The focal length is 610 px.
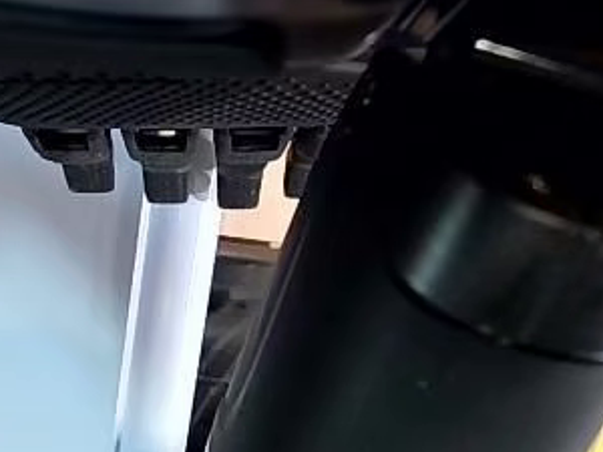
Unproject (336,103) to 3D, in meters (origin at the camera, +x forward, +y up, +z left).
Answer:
(0.082, 0.016, -0.004)

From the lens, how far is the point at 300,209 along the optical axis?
0.066 meters

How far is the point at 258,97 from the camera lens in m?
0.079

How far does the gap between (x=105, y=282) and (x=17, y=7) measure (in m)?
0.210

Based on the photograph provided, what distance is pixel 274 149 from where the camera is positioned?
14.1 cm

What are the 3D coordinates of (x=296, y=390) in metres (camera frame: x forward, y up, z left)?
(0.063, -0.017, 0.001)

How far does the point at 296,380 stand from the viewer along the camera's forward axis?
6.3 centimetres

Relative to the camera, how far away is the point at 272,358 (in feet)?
0.218

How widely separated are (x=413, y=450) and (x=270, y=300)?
0.070 ft

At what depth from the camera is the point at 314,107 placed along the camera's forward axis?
3.29 inches

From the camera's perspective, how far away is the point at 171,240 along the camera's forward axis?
223 millimetres

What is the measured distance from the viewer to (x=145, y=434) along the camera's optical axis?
23.5cm

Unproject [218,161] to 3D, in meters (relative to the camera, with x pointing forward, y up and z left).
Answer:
(0.160, 0.016, 0.022)

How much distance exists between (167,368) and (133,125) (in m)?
0.155

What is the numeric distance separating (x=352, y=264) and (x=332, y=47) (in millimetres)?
21

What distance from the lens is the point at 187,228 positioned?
222mm
